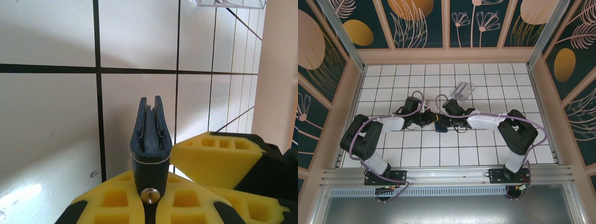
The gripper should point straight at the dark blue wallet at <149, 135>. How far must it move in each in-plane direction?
0.0 inches to the left; 1.2 inches up
